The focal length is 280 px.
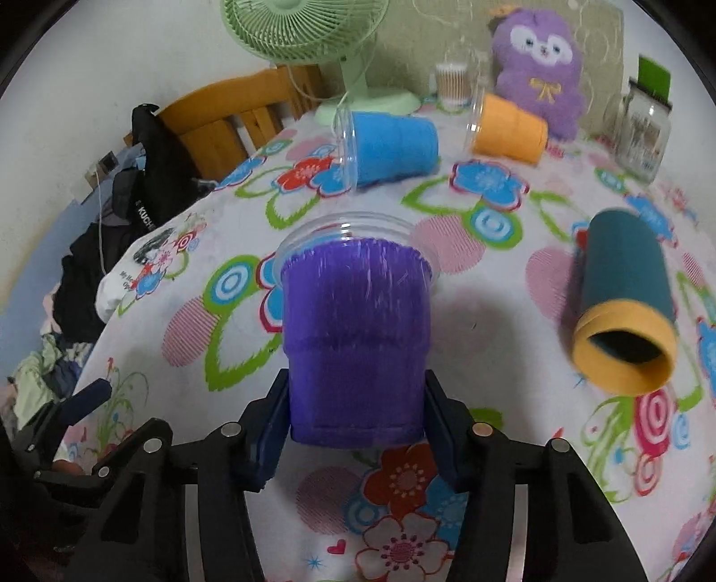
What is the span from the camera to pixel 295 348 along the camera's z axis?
9.7 cm

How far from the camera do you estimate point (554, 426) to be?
0.338 ft

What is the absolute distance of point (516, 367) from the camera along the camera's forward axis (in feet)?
0.410

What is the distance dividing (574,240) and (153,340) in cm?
35.0

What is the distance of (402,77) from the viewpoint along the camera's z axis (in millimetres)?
364

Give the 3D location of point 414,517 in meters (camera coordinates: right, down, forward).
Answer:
(0.027, 0.097, 0.097)

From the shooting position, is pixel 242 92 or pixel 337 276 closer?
pixel 337 276

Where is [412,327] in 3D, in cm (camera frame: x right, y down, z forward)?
(2.0, 0.7, 9.6)

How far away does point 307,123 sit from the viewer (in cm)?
37.4

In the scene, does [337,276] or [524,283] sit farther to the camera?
[524,283]

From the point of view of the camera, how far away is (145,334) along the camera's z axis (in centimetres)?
19.1

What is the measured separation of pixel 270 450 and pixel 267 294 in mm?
125

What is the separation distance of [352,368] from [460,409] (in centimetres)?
4.0

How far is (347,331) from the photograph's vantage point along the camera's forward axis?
0.090m

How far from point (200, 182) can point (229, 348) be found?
0.866 m

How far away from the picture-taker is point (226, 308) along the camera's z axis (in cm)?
18.6

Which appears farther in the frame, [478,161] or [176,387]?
[478,161]

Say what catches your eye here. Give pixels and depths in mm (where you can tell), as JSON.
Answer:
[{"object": "floral cloth", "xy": [488, 323], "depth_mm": 142}, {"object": "glass jar", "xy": [642, 130]}, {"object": "purple plush toy", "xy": [539, 67]}, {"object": "purple cup", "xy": [356, 340], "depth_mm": 89}, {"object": "orange cup", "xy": [510, 130], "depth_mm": 190}, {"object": "blue cup", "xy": [389, 146], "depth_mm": 189}]
